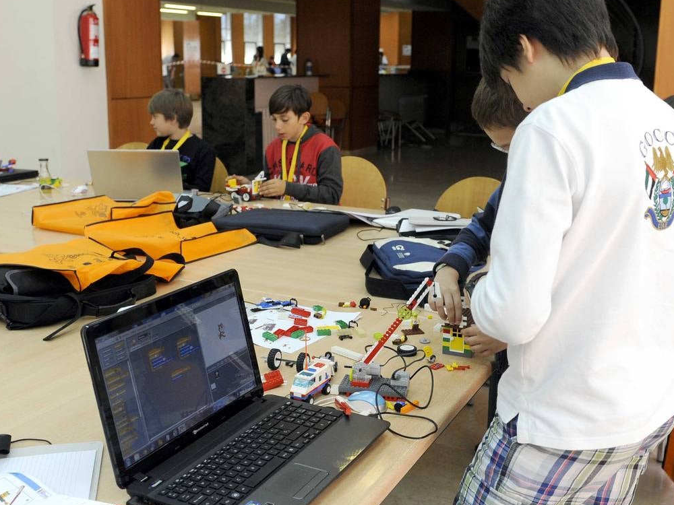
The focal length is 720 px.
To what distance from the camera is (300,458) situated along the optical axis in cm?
125

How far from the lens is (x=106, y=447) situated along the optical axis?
52.2 inches

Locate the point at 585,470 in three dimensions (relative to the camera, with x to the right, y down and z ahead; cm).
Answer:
(40, 35, 116)

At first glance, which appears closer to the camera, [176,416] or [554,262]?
[554,262]

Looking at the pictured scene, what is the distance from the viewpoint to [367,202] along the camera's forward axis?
405cm

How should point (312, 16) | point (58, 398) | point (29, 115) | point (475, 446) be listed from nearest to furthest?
point (58, 398) < point (475, 446) < point (29, 115) < point (312, 16)

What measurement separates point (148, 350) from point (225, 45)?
17.9m

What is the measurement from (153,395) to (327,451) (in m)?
0.32

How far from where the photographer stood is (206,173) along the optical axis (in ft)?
13.4

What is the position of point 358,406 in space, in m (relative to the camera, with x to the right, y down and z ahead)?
(0.04, 0.32, 1.49)

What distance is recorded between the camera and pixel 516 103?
183cm

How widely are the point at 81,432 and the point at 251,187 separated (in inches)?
93.1

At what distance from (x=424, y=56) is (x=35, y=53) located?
10.1 metres

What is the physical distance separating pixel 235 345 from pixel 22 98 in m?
5.73

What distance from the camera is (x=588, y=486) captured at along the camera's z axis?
3.97 feet

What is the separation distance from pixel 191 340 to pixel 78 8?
583cm

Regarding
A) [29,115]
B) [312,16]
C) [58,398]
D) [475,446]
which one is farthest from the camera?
[312,16]

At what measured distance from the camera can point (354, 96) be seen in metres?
10.7

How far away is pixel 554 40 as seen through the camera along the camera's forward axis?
1107 millimetres

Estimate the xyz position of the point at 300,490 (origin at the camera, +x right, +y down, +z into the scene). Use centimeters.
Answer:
(-6, 38, 115)

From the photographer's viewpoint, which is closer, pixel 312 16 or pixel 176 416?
pixel 176 416

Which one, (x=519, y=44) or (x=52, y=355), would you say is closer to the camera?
(x=519, y=44)

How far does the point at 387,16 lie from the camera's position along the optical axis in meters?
18.4
